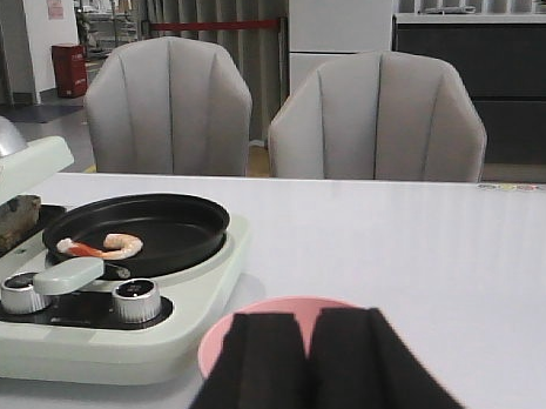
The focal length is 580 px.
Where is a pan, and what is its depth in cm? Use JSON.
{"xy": [140, 230], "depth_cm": 57.4}
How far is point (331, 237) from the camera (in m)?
0.699
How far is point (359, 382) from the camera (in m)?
0.090
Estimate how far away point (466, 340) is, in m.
0.490
